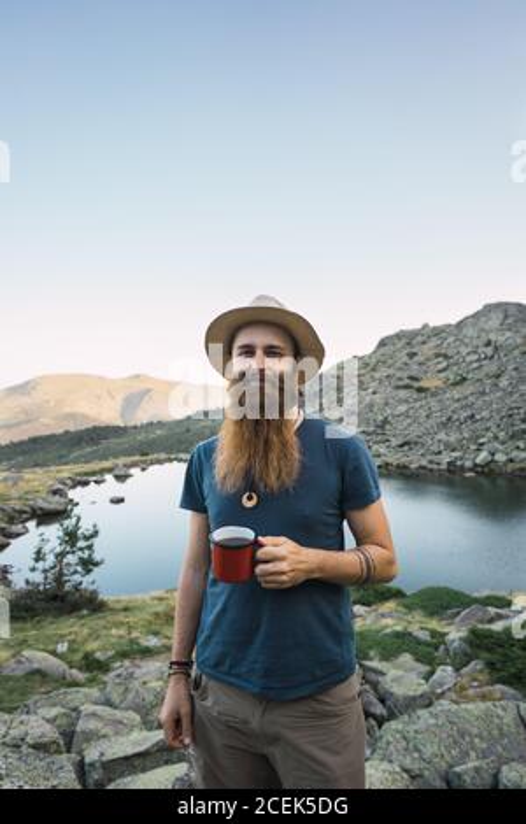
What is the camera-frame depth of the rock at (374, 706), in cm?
606.2
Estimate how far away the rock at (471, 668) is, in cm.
714.1
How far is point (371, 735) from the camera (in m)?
5.676
